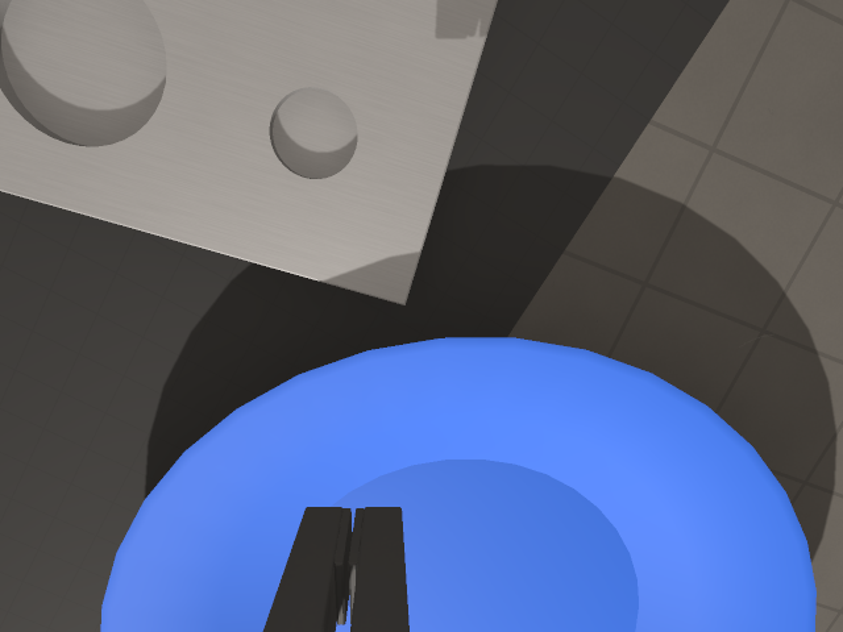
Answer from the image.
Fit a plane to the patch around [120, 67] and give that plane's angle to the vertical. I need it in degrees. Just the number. 90
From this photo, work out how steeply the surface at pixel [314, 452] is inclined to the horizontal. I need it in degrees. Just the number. 28
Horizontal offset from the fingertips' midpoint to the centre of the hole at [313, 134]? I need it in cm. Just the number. 7.8
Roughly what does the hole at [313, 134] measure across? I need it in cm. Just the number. 2.3
